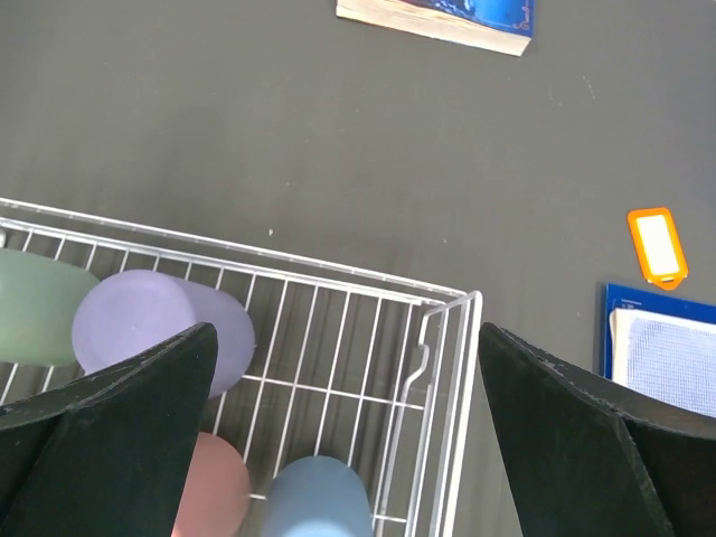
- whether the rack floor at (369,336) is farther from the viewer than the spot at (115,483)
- Yes
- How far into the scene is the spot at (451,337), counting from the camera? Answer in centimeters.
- Looks like 41.0 cm.
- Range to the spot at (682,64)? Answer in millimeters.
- 509 mm from the camera.
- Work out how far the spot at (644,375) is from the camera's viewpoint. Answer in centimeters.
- 40.5 cm or so.
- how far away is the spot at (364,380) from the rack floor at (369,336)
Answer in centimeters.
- Estimated: 4.1 cm.
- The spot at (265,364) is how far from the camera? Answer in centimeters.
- I'd say 38.7 cm.
